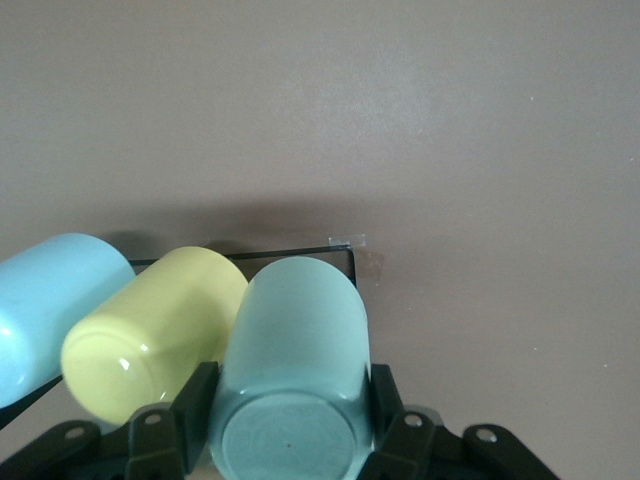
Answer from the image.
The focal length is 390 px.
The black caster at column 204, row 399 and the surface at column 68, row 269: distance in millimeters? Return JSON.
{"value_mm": null}
Find the mint green cup. Give the pixel, then the depth in millimeters. Return JSON.
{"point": [290, 340], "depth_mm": 143}
Where in the image can you see a yellow cup? Return JSON.
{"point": [150, 345]}
How far back from the lens is the light blue cup in millimeters? Return JSON.
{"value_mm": 185}
